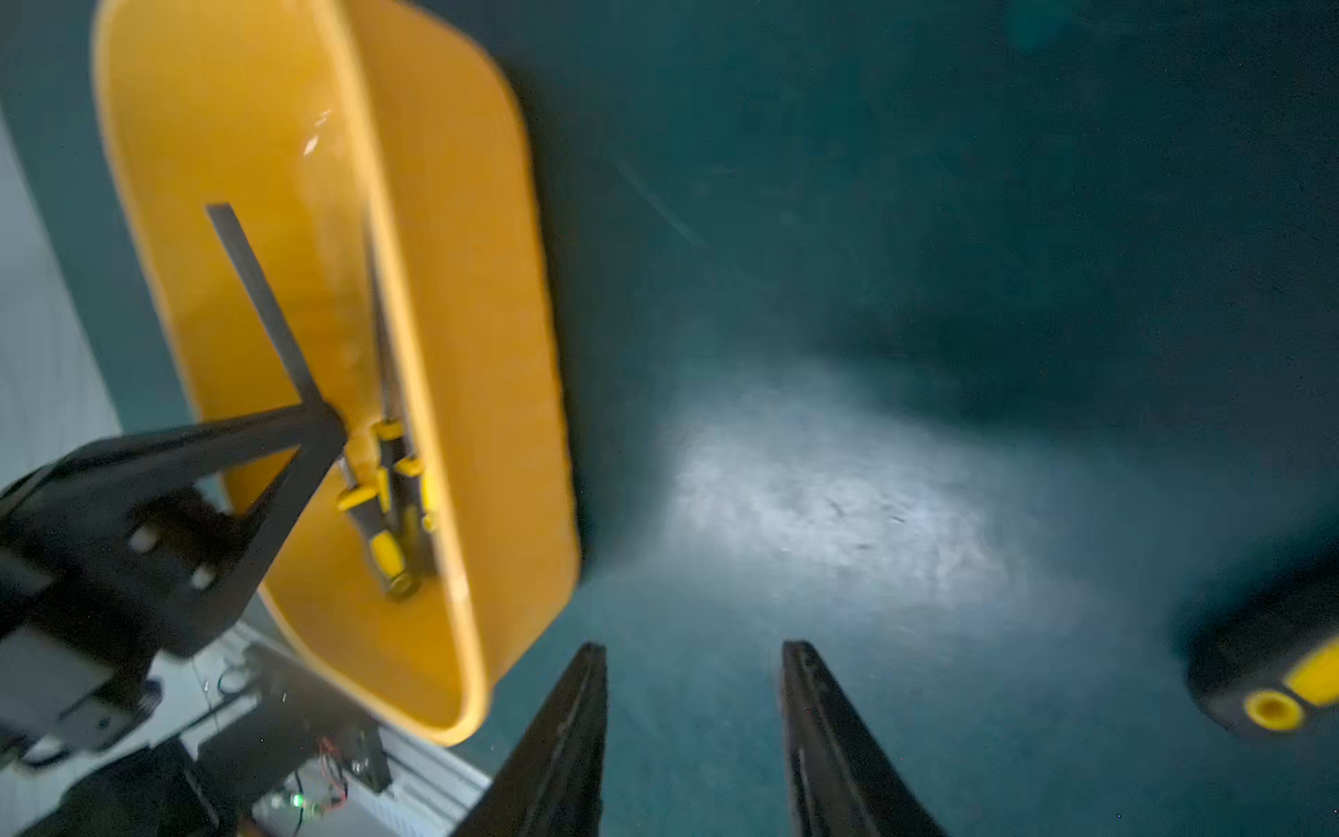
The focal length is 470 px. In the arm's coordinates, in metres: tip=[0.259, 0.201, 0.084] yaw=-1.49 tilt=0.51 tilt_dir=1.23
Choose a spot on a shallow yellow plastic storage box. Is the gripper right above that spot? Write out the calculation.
Shallow yellow plastic storage box: at (328, 114)
Where the gripper would land: (776, 517)
Offset right in the picture ≈ -0.213 m
Offset up in the picture ≈ 0.140 m
Picture right, in the arm's axes = (cos(yaw), sin(yaw)) = (cos(-1.49), sin(-1.49)) = (0.081, -0.997)
Picture up, in the arm's axes = (-sin(yaw), cos(yaw)) = (0.997, 0.081)
Move = offset right × picture right + offset up × picture up = -0.213 × (0.081, -0.997) + 0.140 × (0.997, 0.081) = (0.122, 0.224) m
Goal = tip + move = (0.259, 0.201) + (0.122, 0.224) = (0.381, 0.425) m
Length of the move = √(0.122² + 0.224²) = 0.255 m
Lined up (within 0.02 m)? 0.255 ≥ 0.02, so no
